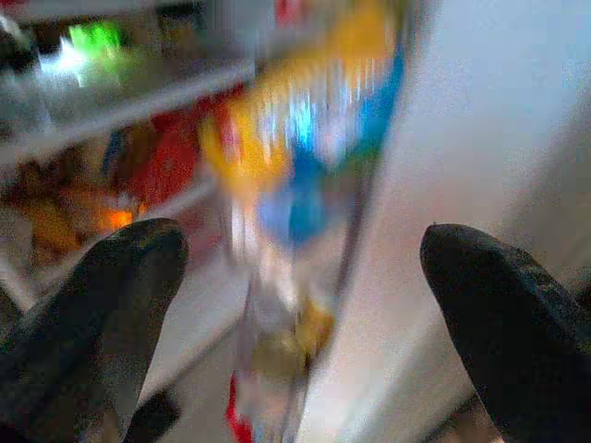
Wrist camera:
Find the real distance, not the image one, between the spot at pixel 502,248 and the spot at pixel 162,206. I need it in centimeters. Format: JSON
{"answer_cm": 69.9}
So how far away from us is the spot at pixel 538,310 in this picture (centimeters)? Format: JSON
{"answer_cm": 6.3}
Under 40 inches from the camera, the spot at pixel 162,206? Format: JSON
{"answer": true}
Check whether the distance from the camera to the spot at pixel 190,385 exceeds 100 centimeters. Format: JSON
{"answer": false}
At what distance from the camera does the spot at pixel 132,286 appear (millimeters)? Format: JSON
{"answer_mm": 68}
